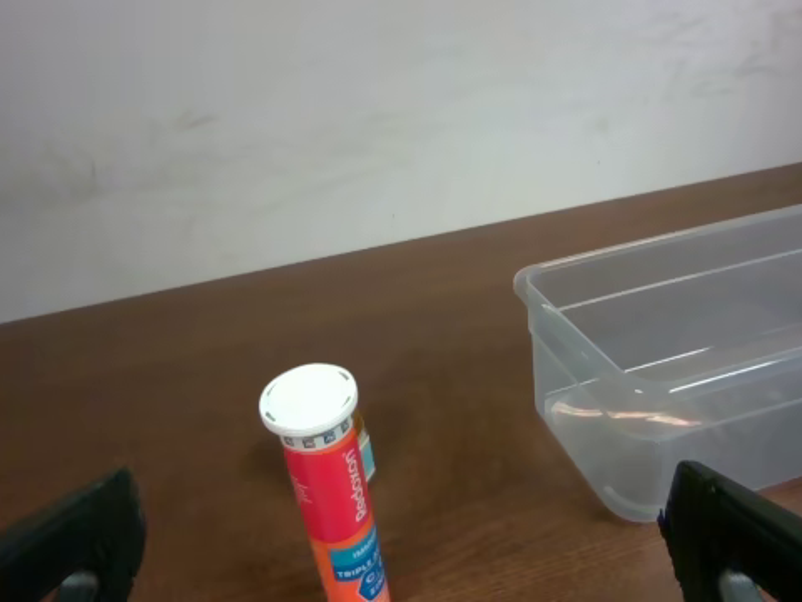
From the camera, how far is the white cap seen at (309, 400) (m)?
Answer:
Approximately 0.182 m
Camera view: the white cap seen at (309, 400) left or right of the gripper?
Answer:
Left
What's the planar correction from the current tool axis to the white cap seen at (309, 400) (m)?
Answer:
0.032 m left; 0.038 m down
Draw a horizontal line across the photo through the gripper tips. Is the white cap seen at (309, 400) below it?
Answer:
No
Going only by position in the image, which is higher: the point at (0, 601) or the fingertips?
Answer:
The fingertips
